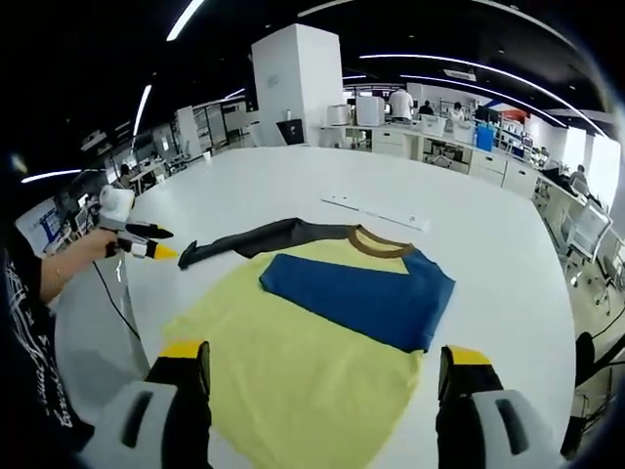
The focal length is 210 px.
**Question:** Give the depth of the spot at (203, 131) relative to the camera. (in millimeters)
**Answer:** 4640

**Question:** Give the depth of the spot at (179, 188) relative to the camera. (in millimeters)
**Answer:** 933

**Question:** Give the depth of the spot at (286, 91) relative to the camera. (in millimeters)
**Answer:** 2211

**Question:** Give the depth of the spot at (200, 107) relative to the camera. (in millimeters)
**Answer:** 4208

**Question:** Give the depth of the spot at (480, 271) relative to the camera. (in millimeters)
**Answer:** 314

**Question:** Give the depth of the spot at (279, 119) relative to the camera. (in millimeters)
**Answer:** 2547

